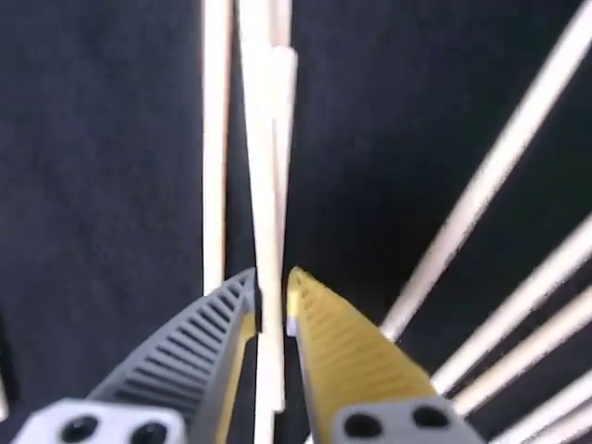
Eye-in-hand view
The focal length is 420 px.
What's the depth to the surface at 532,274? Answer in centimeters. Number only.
11.5

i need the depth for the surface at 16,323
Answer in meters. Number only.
0.122

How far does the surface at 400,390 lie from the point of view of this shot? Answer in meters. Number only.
0.083

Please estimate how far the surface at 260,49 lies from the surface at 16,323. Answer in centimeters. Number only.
10.3

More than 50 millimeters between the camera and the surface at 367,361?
yes

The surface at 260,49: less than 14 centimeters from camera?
yes

